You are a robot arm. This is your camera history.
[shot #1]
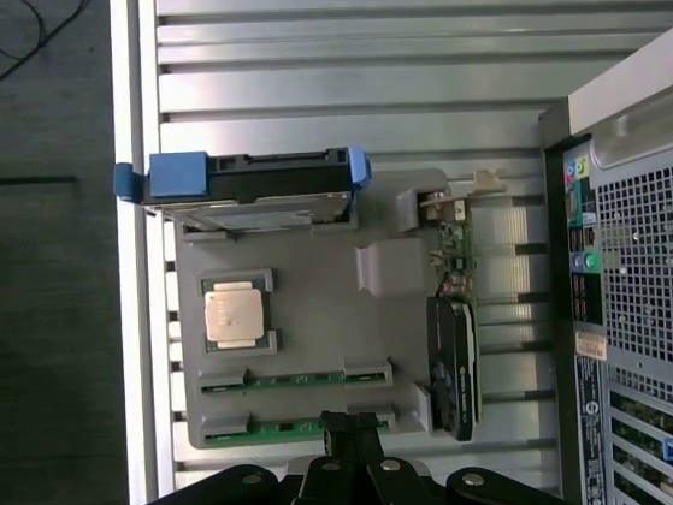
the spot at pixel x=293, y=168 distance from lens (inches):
9
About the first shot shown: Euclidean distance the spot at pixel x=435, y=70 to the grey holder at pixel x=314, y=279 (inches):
8
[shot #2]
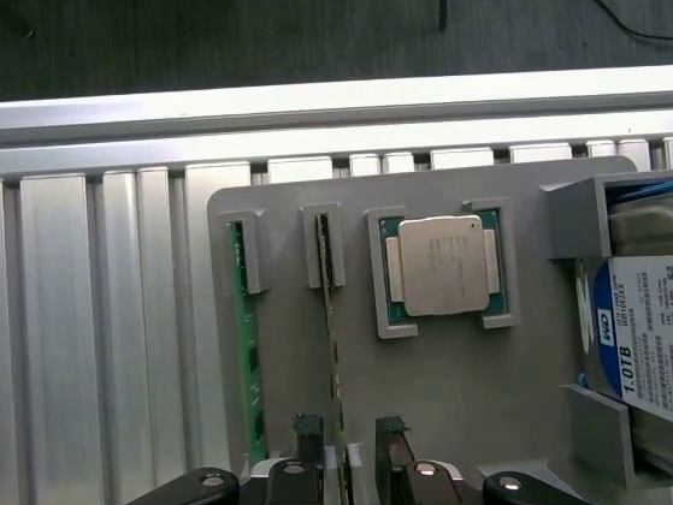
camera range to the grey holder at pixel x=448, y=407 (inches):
9
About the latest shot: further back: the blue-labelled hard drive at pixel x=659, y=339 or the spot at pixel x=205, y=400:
spot at pixel x=205, y=400
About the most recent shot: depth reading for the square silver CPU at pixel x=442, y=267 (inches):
8
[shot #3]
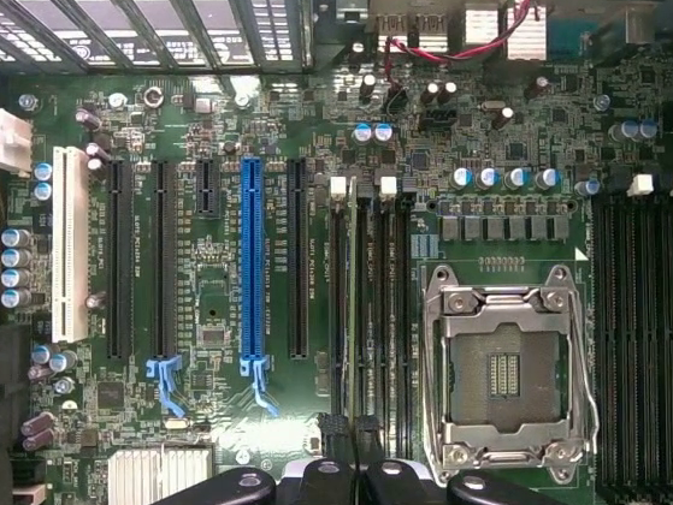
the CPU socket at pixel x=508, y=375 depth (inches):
9
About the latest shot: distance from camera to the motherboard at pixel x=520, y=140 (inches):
9
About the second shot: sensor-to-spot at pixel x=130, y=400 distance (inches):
9
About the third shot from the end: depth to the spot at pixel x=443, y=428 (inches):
13
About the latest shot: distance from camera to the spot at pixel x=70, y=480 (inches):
8
